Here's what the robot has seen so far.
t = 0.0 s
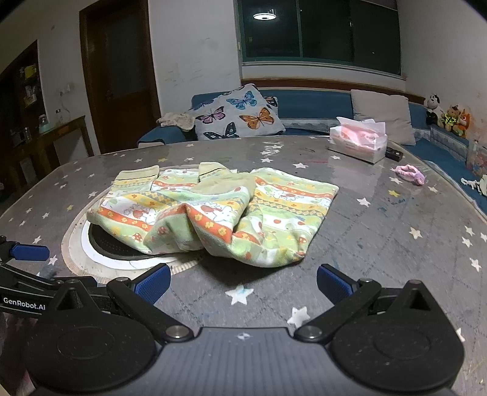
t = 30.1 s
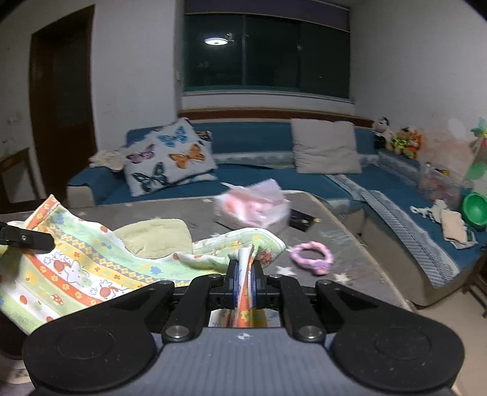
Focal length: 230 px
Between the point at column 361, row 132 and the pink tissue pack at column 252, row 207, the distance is 1.95 m.
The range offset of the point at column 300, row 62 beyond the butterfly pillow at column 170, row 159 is 0.79 m.
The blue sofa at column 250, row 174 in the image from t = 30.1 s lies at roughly 1.66 m from the camera.
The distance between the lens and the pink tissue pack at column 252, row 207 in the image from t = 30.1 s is 0.40 m.
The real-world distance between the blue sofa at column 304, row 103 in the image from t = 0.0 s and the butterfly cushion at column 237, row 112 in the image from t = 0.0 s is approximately 0.62 m.
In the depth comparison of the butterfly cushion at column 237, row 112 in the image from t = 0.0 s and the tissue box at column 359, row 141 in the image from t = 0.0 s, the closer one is the tissue box.
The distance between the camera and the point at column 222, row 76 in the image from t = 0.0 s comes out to 1.77 m.
